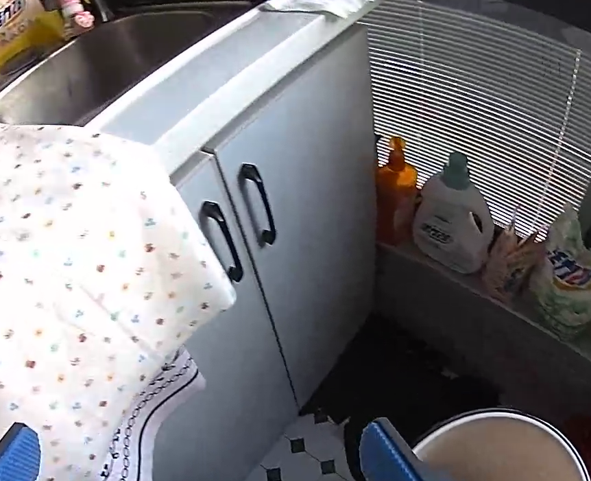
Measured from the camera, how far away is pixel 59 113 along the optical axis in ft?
1.990

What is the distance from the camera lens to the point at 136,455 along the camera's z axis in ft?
1.283

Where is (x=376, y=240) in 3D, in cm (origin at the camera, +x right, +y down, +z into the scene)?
(17.8, -0.3, 91.0)

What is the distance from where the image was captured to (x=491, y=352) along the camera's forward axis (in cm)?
90.6

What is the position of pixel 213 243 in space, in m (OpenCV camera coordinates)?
(-0.085, 0.003, 0.435)

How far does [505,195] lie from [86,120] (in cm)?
73.7

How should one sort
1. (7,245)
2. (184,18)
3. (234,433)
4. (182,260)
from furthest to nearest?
1. (234,433)
2. (184,18)
3. (182,260)
4. (7,245)

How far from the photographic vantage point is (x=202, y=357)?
0.504m

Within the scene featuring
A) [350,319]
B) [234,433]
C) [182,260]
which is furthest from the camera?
[350,319]

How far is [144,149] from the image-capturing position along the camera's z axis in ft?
0.986

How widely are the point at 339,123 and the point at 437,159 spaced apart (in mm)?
334

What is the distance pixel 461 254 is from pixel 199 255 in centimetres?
61.0

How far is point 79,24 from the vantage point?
0.469 metres

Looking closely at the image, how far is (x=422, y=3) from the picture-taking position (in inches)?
23.64

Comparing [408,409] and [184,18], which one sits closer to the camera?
[184,18]

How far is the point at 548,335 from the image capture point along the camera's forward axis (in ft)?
2.416

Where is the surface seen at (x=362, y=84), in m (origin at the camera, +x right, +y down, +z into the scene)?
(0.106, -0.229, 0.587)

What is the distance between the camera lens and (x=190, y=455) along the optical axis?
591mm

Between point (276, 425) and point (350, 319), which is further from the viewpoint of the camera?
point (350, 319)

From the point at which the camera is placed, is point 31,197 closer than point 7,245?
No

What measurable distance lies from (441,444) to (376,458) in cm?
32.7

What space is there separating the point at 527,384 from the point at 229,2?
99.5cm

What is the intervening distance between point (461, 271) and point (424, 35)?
0.461 metres
